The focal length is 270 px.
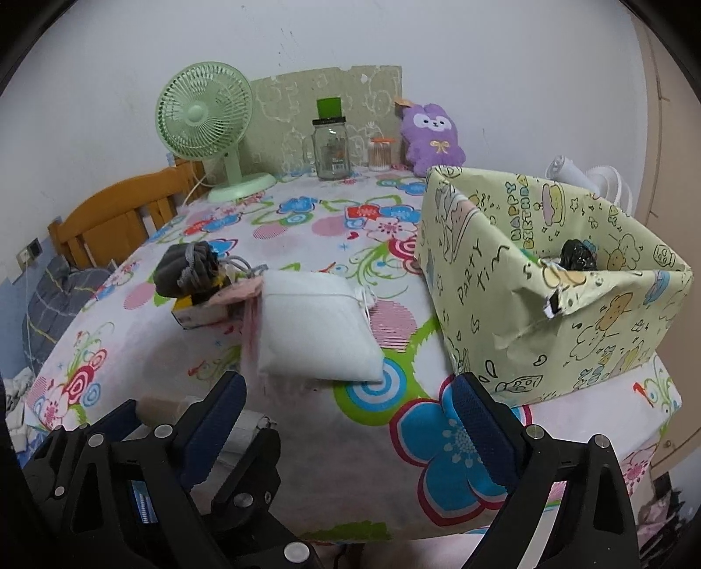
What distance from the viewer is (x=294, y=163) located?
2.110ft

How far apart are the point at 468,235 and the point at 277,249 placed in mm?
239

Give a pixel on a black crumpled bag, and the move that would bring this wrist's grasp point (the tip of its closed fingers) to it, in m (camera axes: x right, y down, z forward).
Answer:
[578,255], offset (0.198, -0.075, 0.039)

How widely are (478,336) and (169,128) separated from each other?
0.609 metres

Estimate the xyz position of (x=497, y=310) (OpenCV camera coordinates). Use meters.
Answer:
(0.057, 0.004, 0.092)

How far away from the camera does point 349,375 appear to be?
14.4 centimetres

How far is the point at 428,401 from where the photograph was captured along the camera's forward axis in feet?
0.479

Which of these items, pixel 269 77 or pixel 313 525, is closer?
pixel 313 525

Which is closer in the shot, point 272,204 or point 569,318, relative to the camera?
point 569,318

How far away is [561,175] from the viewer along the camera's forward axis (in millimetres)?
470

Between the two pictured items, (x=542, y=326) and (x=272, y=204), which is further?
(x=272, y=204)

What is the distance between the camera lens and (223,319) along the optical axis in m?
0.216

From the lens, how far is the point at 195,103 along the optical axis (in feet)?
1.110

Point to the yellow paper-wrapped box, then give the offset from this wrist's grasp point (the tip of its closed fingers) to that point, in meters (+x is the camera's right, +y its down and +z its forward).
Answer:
(556, 280), offset (0.066, -0.043, -0.061)

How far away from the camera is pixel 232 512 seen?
60 mm

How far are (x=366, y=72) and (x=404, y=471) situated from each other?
0.746 m

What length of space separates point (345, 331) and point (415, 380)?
5.3 centimetres

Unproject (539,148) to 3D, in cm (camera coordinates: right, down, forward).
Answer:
(58.0, -45.9, 56.5)

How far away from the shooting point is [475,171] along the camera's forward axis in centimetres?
18.6
